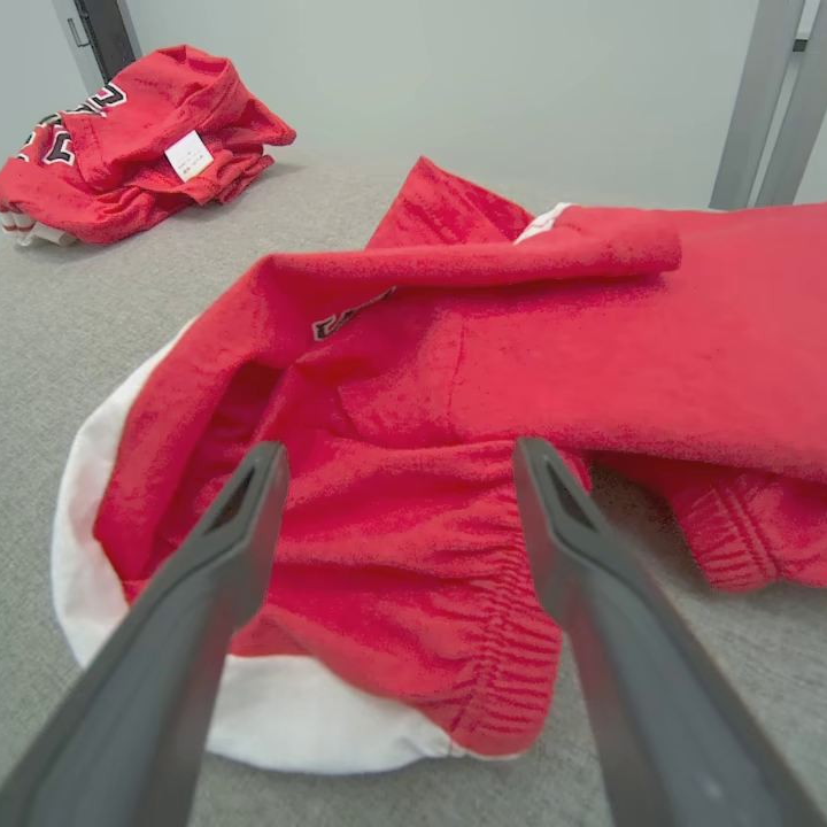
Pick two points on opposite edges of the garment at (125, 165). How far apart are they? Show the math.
Physical size ≈ 18.8 cm
Edges: (16, 235), (246, 90)
Apparent size = √((246 - 16)² + (235 - 90)²) = 272 px
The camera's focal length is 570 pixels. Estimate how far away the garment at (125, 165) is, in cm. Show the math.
Depth = focal length · physical size / apparent size = 570 · 18.8 / 272 = 39.4 cm
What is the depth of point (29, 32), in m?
0.716
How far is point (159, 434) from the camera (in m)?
0.139
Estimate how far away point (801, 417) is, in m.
0.126
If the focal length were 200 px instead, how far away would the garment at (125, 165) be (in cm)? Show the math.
Depth = focal length · physical size / apparent size = 200 · 18.8 / 272 = 13.8 cm
